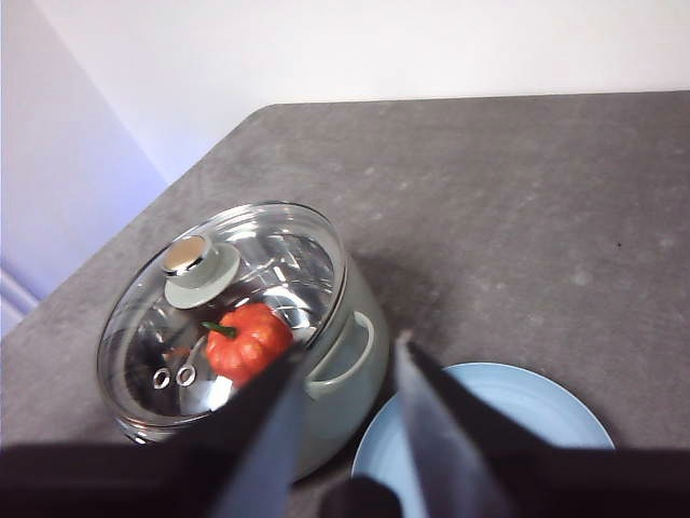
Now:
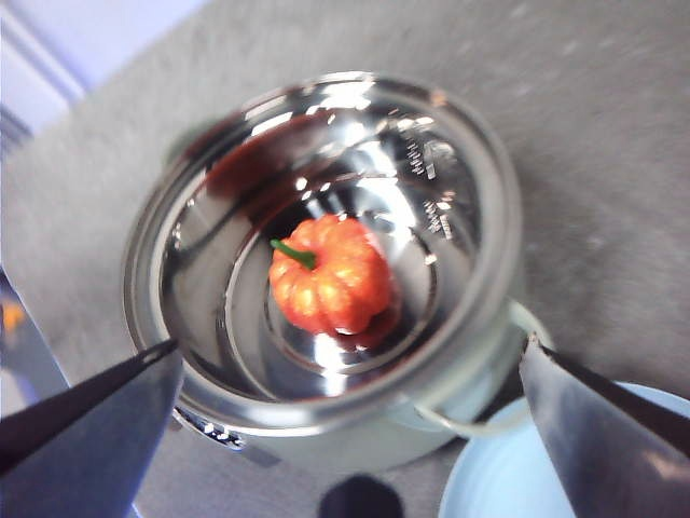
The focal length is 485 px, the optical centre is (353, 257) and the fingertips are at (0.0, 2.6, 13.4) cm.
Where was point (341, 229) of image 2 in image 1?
[251, 309]
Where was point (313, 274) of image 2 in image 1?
[235, 340]
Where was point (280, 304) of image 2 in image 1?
[214, 366]
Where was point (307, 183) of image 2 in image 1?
[231, 298]
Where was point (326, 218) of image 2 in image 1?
[241, 307]
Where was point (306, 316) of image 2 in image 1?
[232, 368]
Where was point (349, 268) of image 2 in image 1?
[259, 329]
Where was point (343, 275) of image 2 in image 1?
[255, 335]
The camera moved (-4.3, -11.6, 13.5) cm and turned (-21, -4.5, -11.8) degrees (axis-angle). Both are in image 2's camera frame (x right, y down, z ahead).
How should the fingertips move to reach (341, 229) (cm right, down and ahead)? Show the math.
In image 1: (251, 309)
Lens distortion: small
With the camera's turn undone = (251, 309) rotated by (21, 4.5, 11.8) degrees = (298, 111)
Shift in y = 111 - 229 = -118 px
Pixels from centre = 111 - 257 = -146 px
Depth = (focal length * move down - pixels from centre * move ahead) / shift = (485 * (-11.6) - (-146) * 13.5) / (-118) = (-5626 - (-1971)) / (-118) = -3655 / (-118) = 31.0 cm
Right of the camera = (x - centre x) * depth / focal length = (341 - 353) * 31.0 / 485 = -0.8 cm
Down from the camera = (y - centre y) * depth / focal length = (229 - 257) * 31.0 / 485 = -1.8 cm
Offset = (right, down, depth) - fingertips = (-0.8, -1.8, 31.0) - (0.0, 2.6, 13.4) = (-0.8, -4.4, 17.6) cm
Between the fingers? no
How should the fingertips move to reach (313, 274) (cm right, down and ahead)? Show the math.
In image 1: (235, 340)
Lens distortion: small
With the camera's turn undone = (235, 340) rotated by (21, 4.5, 11.8) degrees = (278, 139)
Shift in y = 139 - 274 = -135 px
Pixels from centre = 139 - 257 = -118 px
Depth = (focal length * move down - pixels from centre * move ahead) / shift = (485 * (-11.6) - (-118) * 13.5) / (-135) = (-5626 - (-1593)) / (-135) = -4033 / (-135) = 29.9 cm
Right of the camera = (x - centre x) * depth / focal length = (313 - 353) * 29.9 / 485 = -2.5 cm
Down from the camera = (y - centre y) * depth / focal length = (274 - 257) * 29.9 / 485 = 1.0 cm
Offset = (right, down, depth) - fingertips = (-2.5, 1.0, 29.9) - (0.0, 2.6, 13.4) = (-2.5, -1.6, 16.5) cm
Between the fingers? no
